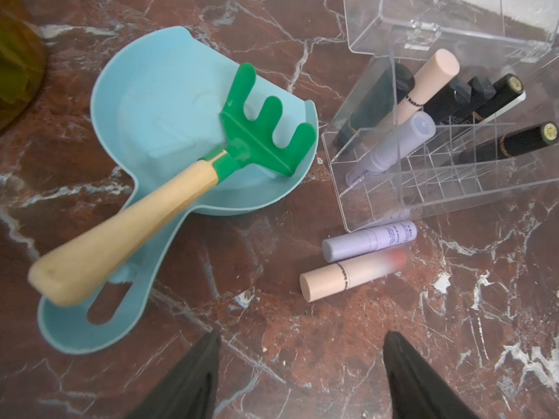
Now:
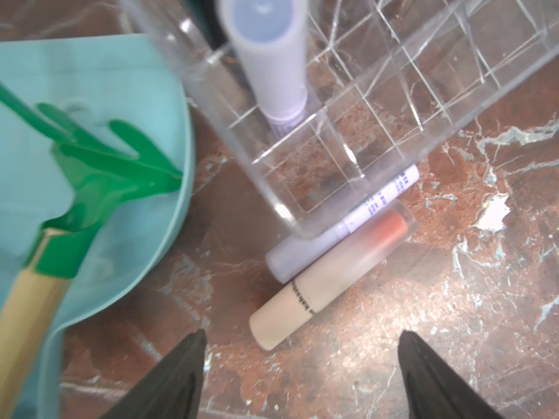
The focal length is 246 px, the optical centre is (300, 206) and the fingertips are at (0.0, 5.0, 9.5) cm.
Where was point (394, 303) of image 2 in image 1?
[383, 313]
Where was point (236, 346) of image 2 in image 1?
[274, 297]
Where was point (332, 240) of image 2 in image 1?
[367, 248]
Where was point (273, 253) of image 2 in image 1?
[330, 239]
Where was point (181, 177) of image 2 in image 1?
[293, 172]
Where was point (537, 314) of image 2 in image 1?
[458, 358]
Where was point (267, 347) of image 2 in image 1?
[311, 298]
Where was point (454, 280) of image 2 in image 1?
[418, 313]
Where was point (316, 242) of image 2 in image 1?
[358, 244]
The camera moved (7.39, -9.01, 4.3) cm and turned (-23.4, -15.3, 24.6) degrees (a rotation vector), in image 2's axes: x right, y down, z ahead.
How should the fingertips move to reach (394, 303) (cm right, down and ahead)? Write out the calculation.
In image 1: (383, 313)
Lens distortion: small
With the camera's turn undone = (383, 313) rotated by (23.4, 15.3, -24.6) degrees = (477, 154)
Disparity in y = 154 - 303 = -149 px
Pixels from centre = 154 - 206 = -52 px
Depth = (focal length · move down - pixels from centre · move ahead) / disparity = (246 · (-9.01) - (-52) · 4.3) / (-149) = (-2216.46 - (-223.6)) / (-149) = -1992.86 / (-149) = 13.4 cm
Right of the camera ≈ 5.2 cm
Down from the camera ≈ 5.0 cm
Offset = (right, down, depth) - fingertips = (5.2, 5.0, 13.4) - (0.0, 5.0, 9.5) = (5.2, 0.0, 3.9) cm
Would closing now pinch that exact spot? no
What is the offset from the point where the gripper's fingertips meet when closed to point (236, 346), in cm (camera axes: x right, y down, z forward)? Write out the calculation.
In image 1: (274, 297)
Lens distortion: small
With the camera's turn undone = (274, 297) rotated by (23.4, 15.3, -24.6) degrees = (356, 184)
Disparity in y = 184 - 346 = -162 px
Pixels from centre = 184 - 206 = -22 px
Depth = (focal length · move down - pixels from centre · move ahead) / disparity = (246 · (-9.01) - (-22) · 4.3) / (-162) = (-2216.46 - (-94.6)) / (-162) = -2121.86 / (-162) = 13.1 cm
Right of the camera ≈ -3.4 cm
Down from the camera ≈ 7.0 cm
Offset = (right, down, depth) - fingertips = (-3.4, 7.0, 13.1) - (0.0, 5.0, 9.5) = (-3.4, 2.0, 3.6) cm
Would closing now pinch that exact spot? no
